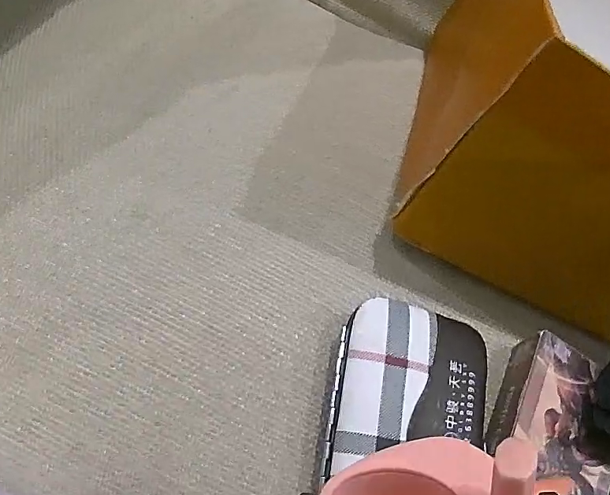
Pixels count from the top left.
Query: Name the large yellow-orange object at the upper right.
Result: An open cardboard box
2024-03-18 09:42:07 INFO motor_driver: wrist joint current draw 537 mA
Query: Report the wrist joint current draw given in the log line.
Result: The wrist joint current draw is 537 mA.
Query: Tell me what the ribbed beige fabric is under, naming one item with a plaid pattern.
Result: The ribbed beige fabric is under a case with a plaid and black cover.
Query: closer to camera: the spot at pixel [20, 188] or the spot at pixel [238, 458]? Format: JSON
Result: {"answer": "spot at pixel [238, 458]"}
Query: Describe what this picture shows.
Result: A ribbed beige fabric surface holds an orange cardboard box, a plaid and black case and a small illustrated box, with a rounded pink object at the bottom edge.
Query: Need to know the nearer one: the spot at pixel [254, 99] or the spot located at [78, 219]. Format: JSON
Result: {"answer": "spot located at [78, 219]"}
